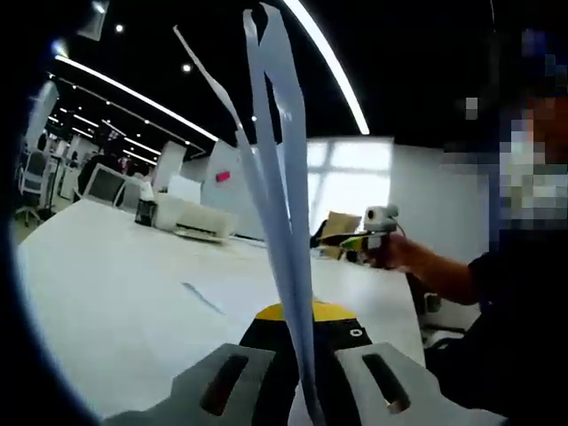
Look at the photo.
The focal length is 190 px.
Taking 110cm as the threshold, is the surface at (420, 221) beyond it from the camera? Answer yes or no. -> Yes.
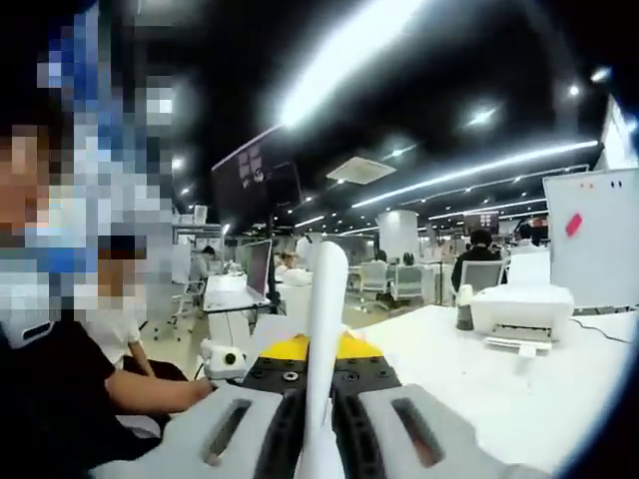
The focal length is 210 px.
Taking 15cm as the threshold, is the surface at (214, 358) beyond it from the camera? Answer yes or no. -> Yes.
